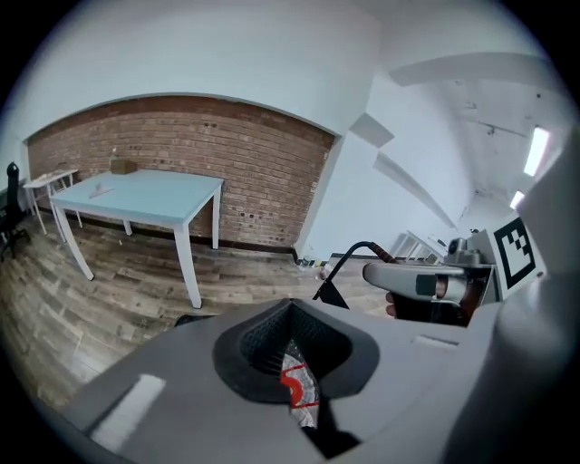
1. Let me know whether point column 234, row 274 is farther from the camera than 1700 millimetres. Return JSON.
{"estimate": false}
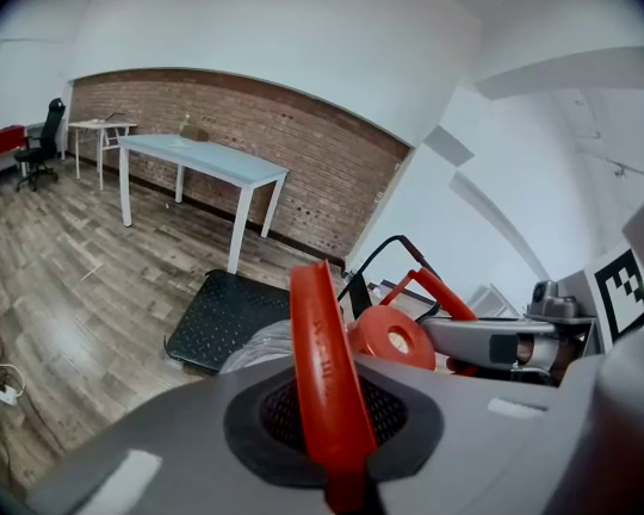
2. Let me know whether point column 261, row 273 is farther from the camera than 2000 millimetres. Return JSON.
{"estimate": false}
